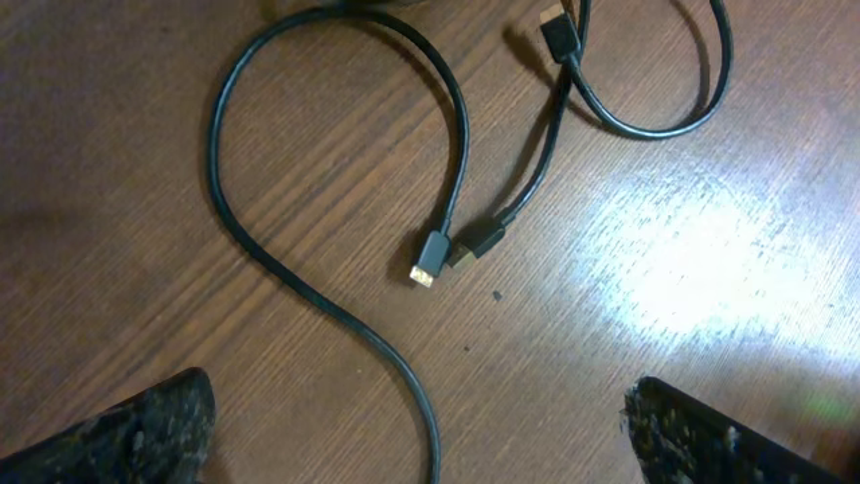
[INFO] the black USB plug seen at (425,273) offset from the gripper tips along pointing direction (cm): 11
